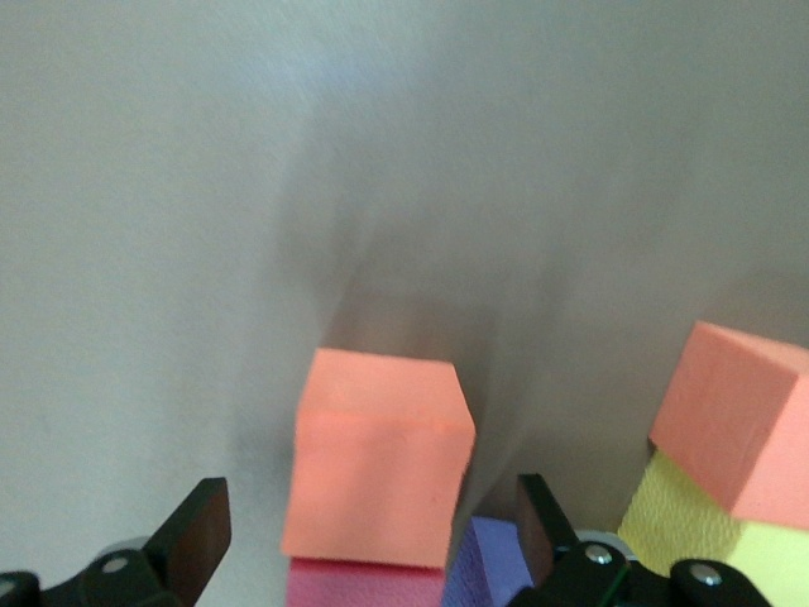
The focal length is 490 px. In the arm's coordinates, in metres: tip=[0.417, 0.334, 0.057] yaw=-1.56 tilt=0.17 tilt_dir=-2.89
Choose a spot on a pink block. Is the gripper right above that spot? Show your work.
Pink block: pixel (319, 582)
Going straight down, the gripper lands at: (374, 481)
Gap right in the picture: about -0.021 m
Gap up in the picture: about -0.042 m
Picture right, in the arm's axes = (cos(yaw), sin(yaw)) = (cos(-1.56), sin(-1.56)) = (0.011, -1.000)
Picture up, in the arm's axes = (-sin(yaw), cos(yaw)) = (1.000, 0.011)
Move = gap right * picture right + gap up * picture up = -0.021 * (0.011, -1.000) + (-0.042) * (1.000, 0.011) = (-0.042, 0.021) m
New position = tip + move = (0.417, 0.334) + (-0.042, 0.021) = (0.375, 0.355) m
Distance to move = sqrt((-0.042)^2 + 0.021^2) = 0.047 m
Lined up (within 0.02 m)? 0.047 >= 0.02, so no
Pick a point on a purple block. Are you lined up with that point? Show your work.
Purple block: pixel (489, 572)
Going straight down, the gripper lands at: (374, 481)
Gap right in the picture: about 0.049 m
Gap up in the picture: about -0.073 m
Picture right, in the arm's axes = (cos(yaw), sin(yaw)) = (cos(-1.56), sin(-1.56)) = (0.011, -1.000)
Picture up, in the arm's axes = (-sin(yaw), cos(yaw)) = (1.000, 0.011)
Move = gap right * picture right + gap up * picture up = 0.049 * (0.011, -1.000) + (-0.073) * (1.000, 0.011) = (-0.072, -0.050) m
New position = tip + move = (0.417, 0.334) + (-0.072, -0.050) = (0.345, 0.284) m
Distance to move = sqrt((-0.072)^2 + (-0.050)^2) = 0.088 m
Lined up (within 0.02 m)? 0.088 >= 0.02, so no
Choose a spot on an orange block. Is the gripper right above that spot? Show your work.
Orange block: pixel (383, 426)
Going straight down, the gripper lands at: (374, 481)
Gap right in the picture: about 0.004 m
Gap up in the picture: about 0.021 m
Picture right, in the arm's axes = (cos(yaw), sin(yaw)) = (cos(-1.56), sin(-1.56)) = (0.011, -1.000)
Picture up, in the arm's axes = (-sin(yaw), cos(yaw)) = (1.000, 0.011)
Move = gap right * picture right + gap up * picture up = 0.004 * (0.011, -1.000) + 0.021 * (1.000, 0.011) = (0.021, -0.004) m
New position = tip + move = (0.417, 0.334) + (0.021, -0.004) = (0.438, 0.330) m
Distance to move = sqrt(0.021^2 + (-0.004)^2) = 0.021 m
Lined up (within 0.02 m)? 0.021 >= 0.02, so no
